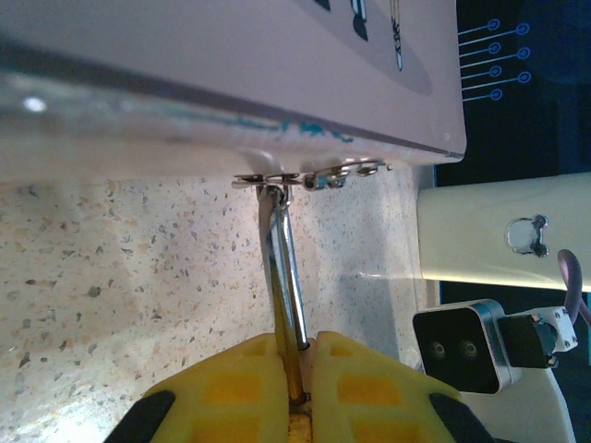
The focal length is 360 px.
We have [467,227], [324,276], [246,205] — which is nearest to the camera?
[246,205]

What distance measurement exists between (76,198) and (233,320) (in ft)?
0.269

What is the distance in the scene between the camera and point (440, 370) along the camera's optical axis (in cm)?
18.7

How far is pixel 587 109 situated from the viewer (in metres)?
0.514

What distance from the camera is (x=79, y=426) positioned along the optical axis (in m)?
0.100

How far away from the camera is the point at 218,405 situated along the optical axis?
60 millimetres

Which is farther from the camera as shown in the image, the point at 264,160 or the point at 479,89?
the point at 479,89

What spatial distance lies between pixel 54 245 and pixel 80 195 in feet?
0.052

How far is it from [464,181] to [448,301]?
0.210m

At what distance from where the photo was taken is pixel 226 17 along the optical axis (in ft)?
0.152

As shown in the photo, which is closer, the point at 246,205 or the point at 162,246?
the point at 162,246

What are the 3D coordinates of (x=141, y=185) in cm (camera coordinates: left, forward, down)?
(5.1, 12.0, -1.2)

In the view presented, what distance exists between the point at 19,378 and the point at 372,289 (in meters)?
0.258

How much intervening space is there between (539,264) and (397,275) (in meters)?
0.163

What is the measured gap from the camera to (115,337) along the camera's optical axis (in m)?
0.110

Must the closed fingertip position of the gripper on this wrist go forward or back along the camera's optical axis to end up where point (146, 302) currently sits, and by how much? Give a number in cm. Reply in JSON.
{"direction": "forward", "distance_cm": 2.7}

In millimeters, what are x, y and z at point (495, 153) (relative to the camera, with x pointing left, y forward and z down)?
(-324, 579, -109)

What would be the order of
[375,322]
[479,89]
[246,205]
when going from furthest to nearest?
[479,89] → [375,322] → [246,205]

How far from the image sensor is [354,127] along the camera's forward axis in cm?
7.1

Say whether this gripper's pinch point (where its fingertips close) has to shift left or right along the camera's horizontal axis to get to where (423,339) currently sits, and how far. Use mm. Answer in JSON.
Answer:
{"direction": "right", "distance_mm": 68}

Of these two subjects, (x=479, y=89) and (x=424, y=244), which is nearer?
(x=424, y=244)

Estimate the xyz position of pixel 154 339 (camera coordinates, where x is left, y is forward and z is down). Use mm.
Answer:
(48, 122, 40)

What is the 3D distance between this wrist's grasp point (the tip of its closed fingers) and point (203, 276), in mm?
63

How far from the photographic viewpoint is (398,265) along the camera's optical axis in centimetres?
37.5

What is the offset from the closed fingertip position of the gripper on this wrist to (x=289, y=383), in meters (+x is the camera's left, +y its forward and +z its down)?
(0.002, -0.021, -0.001)

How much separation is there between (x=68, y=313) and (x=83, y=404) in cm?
2.7

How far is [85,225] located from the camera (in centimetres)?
10.3
